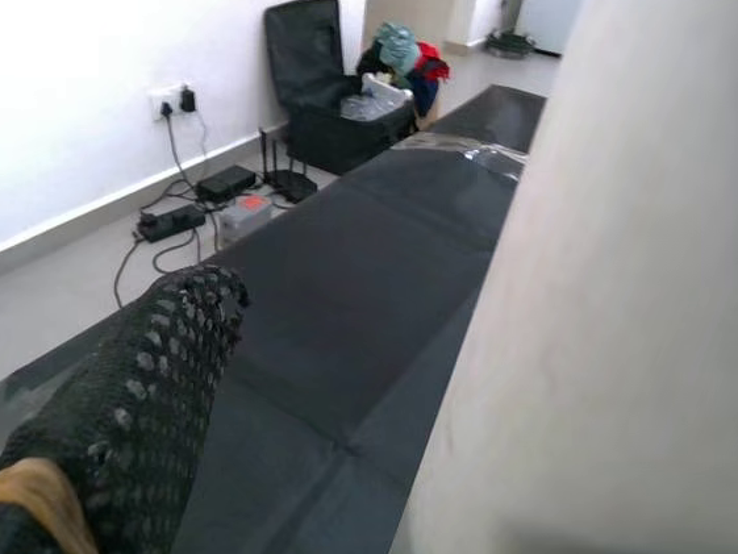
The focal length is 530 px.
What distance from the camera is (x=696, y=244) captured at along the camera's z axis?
0.06 metres

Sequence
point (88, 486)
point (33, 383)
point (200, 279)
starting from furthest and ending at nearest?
point (33, 383)
point (200, 279)
point (88, 486)

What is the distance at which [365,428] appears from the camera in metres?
0.27

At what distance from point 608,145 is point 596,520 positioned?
53 millimetres

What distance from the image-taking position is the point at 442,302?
35.0 cm

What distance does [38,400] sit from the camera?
1.100 ft

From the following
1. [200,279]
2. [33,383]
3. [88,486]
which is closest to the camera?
[88,486]

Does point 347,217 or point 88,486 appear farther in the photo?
point 347,217

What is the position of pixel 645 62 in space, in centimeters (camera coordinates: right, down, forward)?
(3.3, -2.6, 6.3)

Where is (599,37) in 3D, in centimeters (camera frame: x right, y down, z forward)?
(2.9, -3.0, 6.7)

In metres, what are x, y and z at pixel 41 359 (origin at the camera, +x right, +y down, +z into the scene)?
(-0.226, 0.057, 0.360)

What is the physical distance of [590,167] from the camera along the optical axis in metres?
0.07

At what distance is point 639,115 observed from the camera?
65 mm

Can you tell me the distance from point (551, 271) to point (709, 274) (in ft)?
0.06

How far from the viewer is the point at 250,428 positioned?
0.26m

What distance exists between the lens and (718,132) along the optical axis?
6.2cm

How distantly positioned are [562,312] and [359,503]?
7.69 inches

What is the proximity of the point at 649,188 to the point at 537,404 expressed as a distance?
3.3 cm

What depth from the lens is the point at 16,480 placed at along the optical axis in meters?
0.06

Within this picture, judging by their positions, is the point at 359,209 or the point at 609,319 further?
the point at 359,209
